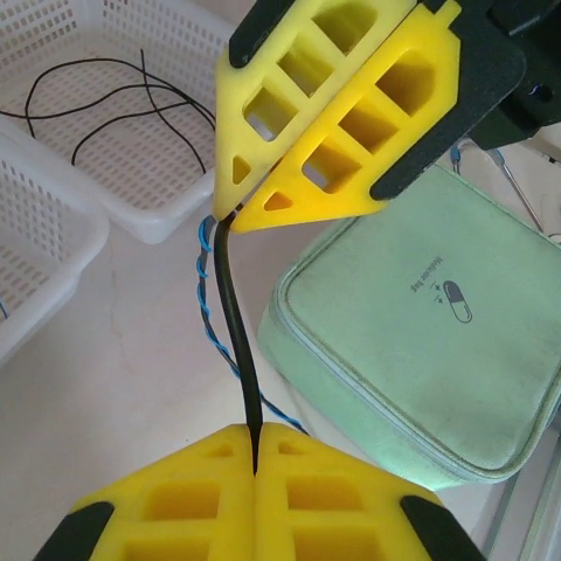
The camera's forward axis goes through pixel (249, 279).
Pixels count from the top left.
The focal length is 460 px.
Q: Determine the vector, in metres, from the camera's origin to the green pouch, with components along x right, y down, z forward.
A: (0.148, 0.037, 0.377)
